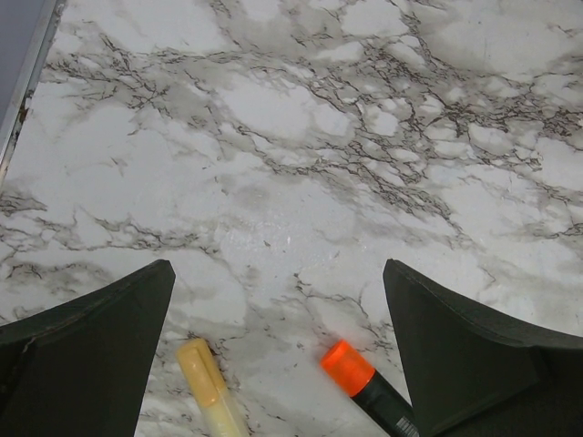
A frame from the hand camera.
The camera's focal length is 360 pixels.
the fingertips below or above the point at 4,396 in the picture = above
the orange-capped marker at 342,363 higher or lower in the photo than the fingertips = lower
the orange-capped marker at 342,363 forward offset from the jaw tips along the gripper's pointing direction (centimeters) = 0.5
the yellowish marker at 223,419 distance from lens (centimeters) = 25.2
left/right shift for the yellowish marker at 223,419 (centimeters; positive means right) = -4.4
